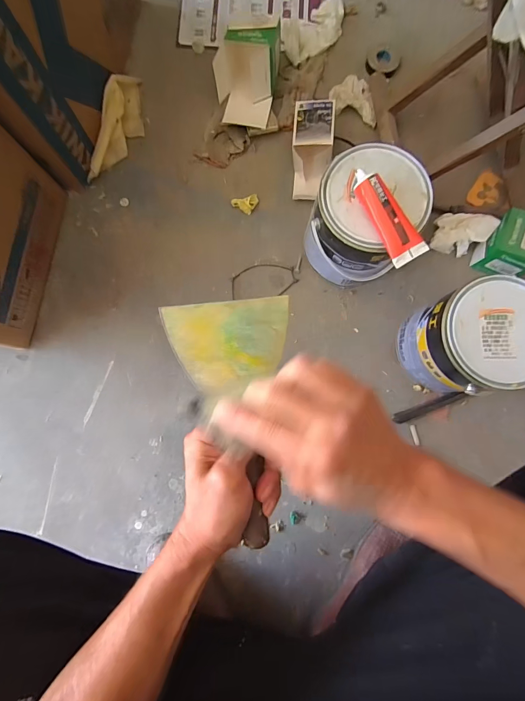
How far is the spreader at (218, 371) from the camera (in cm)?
30.3
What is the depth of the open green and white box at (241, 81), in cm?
59.7
